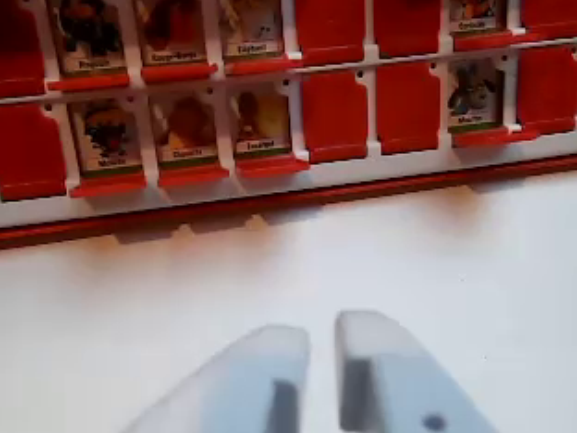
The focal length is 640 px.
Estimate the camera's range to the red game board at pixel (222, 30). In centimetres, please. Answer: Maybe 26.0 centimeters.
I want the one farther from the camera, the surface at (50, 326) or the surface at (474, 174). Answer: The surface at (474, 174) is deeper.
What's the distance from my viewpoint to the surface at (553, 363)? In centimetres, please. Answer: Approximately 25.1 centimeters.
